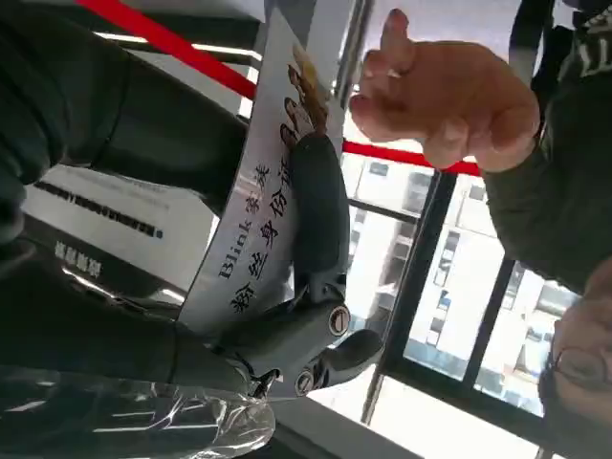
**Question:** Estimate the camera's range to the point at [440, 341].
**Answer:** That's 298 centimeters.

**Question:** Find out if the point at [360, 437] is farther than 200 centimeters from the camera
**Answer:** Yes.

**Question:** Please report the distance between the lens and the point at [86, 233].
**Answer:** Close to 323 centimeters.

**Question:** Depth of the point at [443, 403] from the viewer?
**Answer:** Maybe 284 centimeters.

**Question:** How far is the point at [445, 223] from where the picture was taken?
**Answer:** Roughly 310 centimeters from the viewpoint.

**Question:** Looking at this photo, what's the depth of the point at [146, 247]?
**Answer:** 295 centimeters from the camera.

